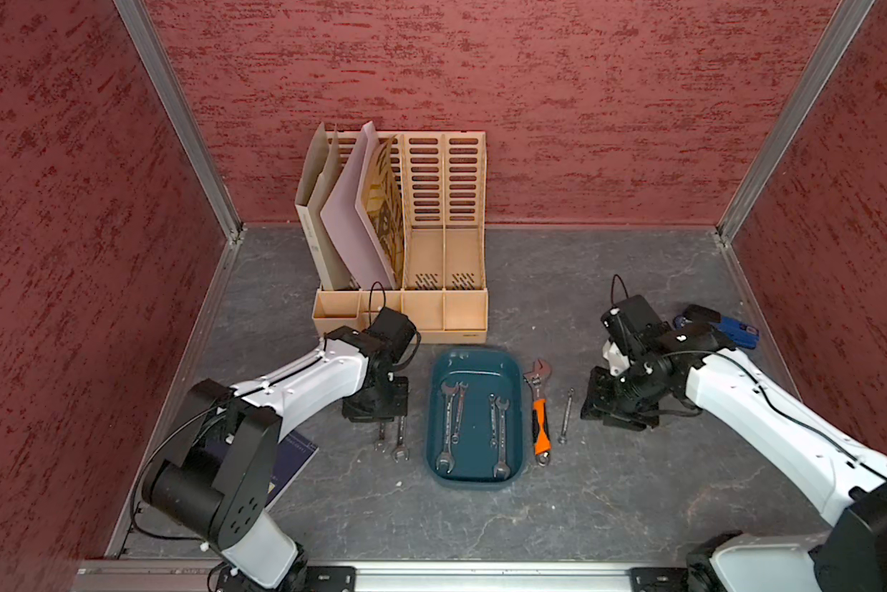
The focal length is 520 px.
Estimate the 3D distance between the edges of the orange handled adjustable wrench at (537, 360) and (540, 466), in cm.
19.3
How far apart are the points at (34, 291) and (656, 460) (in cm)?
97.0
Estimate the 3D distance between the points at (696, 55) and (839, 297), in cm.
50.1
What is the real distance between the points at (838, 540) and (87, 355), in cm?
94.9
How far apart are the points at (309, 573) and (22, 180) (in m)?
0.67
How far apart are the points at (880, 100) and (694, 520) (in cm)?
73.3
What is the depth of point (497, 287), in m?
1.12
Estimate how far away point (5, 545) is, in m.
0.64
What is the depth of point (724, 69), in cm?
96.4
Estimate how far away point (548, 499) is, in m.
0.84
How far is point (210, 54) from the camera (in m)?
0.94
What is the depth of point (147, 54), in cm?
91.1
